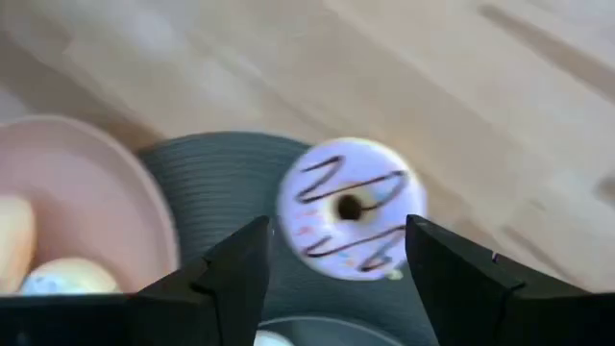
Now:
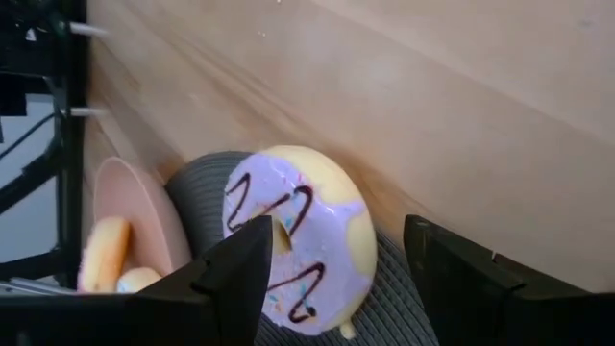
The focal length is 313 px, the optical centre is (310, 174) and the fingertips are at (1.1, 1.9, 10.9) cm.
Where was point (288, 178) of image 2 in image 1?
[387, 163]
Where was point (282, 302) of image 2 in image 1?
[354, 257]
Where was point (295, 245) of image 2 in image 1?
[383, 212]
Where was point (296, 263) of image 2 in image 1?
[380, 225]
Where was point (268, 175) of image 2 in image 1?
[367, 159]
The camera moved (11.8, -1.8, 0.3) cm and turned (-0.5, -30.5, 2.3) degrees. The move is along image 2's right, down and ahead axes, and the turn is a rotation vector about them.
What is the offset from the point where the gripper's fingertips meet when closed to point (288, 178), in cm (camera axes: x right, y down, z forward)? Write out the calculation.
Same point in image 1: (387, 163)
Lens distortion: small
With the camera's turn undone = (387, 163) rotated by (0.5, 30.5, -2.3) degrees = (615, 147)
Shift in x = 615 - 288 = 327 px
Pixels from centre = 615 - 310 = 305 px
Depth = (focal length * move right - pixels from centre * move ahead) / shift = (313 * 11.8 - 305 * 0.3) / 327 = (3693.4 - 91.5) / 327 = 3601.9 / 327 = 11.0 cm
Right of the camera = (x - centre x) * depth / focal length = (288 - 310) * 11.0 / 313 = -0.8 cm
Down from the camera = (y - centre y) * depth / focal length = (178 - 174) * 11.0 / 313 = 0.1 cm
Offset = (right, down, depth) - fingertips = (-0.8, 0.1, 11.0) - (1.1, 1.9, 10.9) = (-1.9, -1.8, 0.1) cm
Between the fingers? maybe
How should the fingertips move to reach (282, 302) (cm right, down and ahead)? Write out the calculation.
Same point in image 1: (354, 257)
Lens distortion: small
With the camera's turn undone = (354, 257) rotated by (0.5, 30.5, -2.3) degrees = (563, 270)
Shift in x = 563 - 282 = 281 px
Pixels from centre = 563 - 310 = 253 px
Depth = (focal length * move right - pixels from centre * move ahead) / shift = (313 * 11.8 - 253 * 0.3) / 281 = (3693.4 - 75.9) / 281 = 3617.5 / 281 = 12.9 cm
Right of the camera = (x - centre x) * depth / focal length = (282 - 310) * 12.9 / 313 = -1.2 cm
Down from the camera = (y - centre y) * depth / focal length = (302 - 174) * 12.9 / 313 = 5.3 cm
Offset = (right, down, depth) - fingertips = (-1.2, 5.3, 12.9) - (1.1, 1.9, 10.9) = (-2.3, 3.4, 2.0) cm
Between the fingers? no
